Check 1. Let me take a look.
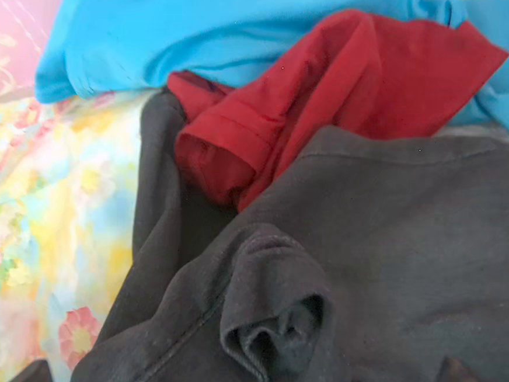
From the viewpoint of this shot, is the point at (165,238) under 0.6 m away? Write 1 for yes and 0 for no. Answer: 1
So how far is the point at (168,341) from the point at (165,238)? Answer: Approx. 0.095 m.
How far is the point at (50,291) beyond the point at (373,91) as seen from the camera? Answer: Approx. 0.066 m.
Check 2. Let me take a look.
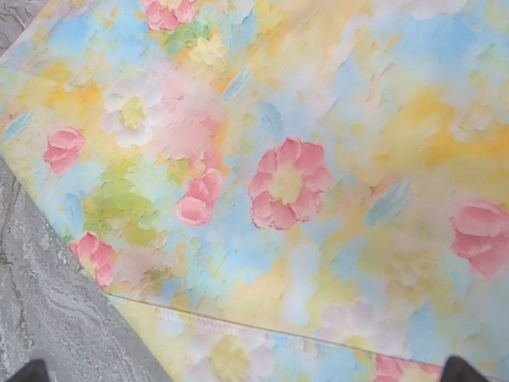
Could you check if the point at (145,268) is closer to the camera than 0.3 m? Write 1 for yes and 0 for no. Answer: 1
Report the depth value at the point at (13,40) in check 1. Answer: Approx. 0.455 m.
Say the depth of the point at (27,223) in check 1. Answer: Approx. 0.377 m.
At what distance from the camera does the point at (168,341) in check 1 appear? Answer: Approx. 0.160 m.
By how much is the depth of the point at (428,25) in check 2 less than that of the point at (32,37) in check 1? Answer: 0.259 m.
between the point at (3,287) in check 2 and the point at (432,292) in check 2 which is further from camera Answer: The point at (3,287) in check 2.
